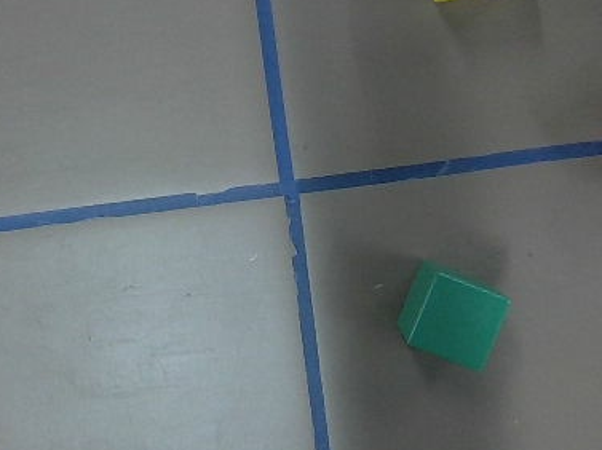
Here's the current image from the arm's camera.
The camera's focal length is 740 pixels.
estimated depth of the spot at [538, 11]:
49.2 centimetres.
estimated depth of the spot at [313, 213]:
50.2 centimetres.
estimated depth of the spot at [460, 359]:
46.3 centimetres.
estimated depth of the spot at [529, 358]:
51.8 centimetres.
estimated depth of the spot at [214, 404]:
51.6 centimetres.
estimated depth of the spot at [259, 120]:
49.4 centimetres.
